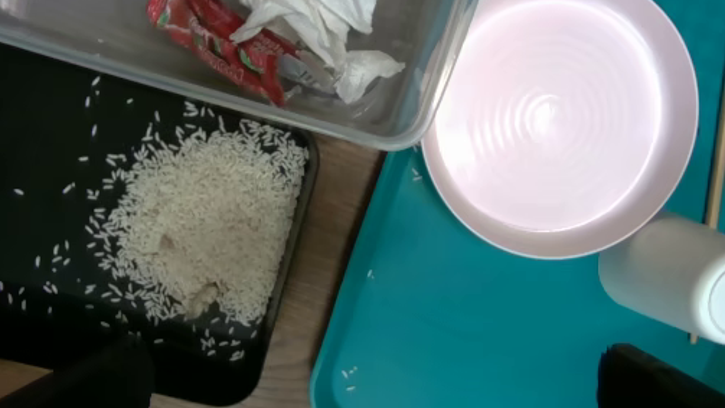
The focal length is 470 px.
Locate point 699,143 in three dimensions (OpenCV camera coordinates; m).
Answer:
(0.242, -0.043, 0.323)

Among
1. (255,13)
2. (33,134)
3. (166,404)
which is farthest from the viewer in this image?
(166,404)

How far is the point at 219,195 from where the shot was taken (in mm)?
312

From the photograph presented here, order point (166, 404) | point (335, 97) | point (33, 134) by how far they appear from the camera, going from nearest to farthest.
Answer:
1. point (335, 97)
2. point (33, 134)
3. point (166, 404)

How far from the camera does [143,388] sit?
0.094m

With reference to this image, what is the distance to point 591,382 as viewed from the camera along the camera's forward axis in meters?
0.347

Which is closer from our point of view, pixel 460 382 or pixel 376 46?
pixel 376 46

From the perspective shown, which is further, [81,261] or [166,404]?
[166,404]

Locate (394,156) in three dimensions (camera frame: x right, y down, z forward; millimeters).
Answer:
(21, -31, 308)

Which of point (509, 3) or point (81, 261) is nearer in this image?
point (509, 3)

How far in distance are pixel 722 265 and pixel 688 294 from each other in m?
0.024

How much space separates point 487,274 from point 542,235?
0.047 m

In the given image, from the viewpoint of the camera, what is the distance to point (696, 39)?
31.3cm

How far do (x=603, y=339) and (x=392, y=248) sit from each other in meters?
0.174

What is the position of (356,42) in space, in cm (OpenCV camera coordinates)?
(-0.3, -10.1, 29.1)

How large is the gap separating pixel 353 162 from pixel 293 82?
84mm

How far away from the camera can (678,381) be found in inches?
2.87

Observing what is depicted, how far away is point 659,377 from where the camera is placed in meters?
0.076

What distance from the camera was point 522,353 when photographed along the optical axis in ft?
1.119

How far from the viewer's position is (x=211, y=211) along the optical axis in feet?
1.028

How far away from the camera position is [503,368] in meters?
0.342

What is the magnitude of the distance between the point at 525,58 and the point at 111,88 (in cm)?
27.0

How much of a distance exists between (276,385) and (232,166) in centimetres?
15.9
